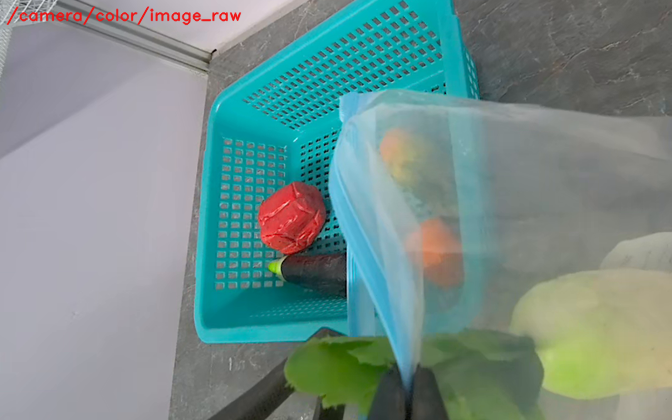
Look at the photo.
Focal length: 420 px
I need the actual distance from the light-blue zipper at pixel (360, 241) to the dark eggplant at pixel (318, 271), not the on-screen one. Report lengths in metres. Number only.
0.350
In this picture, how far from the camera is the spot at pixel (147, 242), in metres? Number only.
0.786
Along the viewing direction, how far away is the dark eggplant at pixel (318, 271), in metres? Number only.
0.450
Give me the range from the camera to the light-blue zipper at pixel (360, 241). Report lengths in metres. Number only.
0.104
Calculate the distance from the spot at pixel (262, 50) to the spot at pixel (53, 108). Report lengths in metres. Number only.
0.328
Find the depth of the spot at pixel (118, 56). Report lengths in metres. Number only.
0.777
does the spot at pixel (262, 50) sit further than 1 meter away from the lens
no
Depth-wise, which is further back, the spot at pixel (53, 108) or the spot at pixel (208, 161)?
spot at pixel (53, 108)
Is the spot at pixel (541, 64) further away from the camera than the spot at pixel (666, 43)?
yes
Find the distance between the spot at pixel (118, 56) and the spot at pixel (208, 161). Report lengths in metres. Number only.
0.403
